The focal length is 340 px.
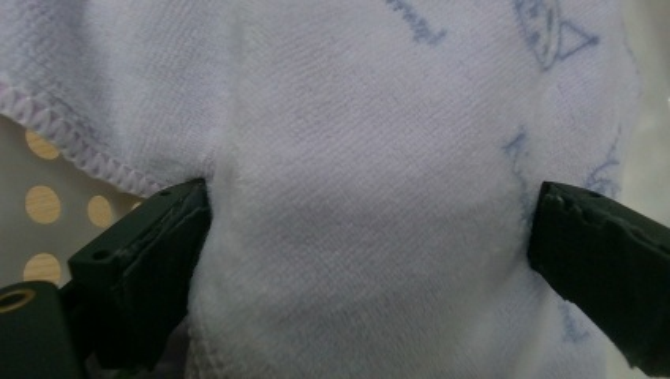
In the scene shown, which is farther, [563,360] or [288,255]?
[563,360]

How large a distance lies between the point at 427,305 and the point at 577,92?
8.0cm

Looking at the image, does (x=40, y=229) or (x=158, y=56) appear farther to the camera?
(x=40, y=229)

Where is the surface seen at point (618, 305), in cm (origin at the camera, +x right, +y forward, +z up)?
(5.8, 6.9, -2.4)

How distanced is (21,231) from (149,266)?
0.130m

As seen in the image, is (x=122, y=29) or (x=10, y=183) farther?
(x=10, y=183)

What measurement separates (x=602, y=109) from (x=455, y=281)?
0.251ft

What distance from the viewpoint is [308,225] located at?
0.252ft

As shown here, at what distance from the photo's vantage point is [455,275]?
8.6 cm

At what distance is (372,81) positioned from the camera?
82 mm

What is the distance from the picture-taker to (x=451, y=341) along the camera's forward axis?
88 millimetres

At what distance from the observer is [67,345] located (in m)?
0.048

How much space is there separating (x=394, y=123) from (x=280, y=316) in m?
0.052

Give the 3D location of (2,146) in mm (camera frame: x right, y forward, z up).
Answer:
(-147, 150, 19)

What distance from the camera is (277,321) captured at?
0.253ft

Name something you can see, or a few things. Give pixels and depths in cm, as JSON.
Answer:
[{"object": "cloth", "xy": [356, 158], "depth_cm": 7.8}]

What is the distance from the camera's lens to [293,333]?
0.078 metres

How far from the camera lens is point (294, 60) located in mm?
80
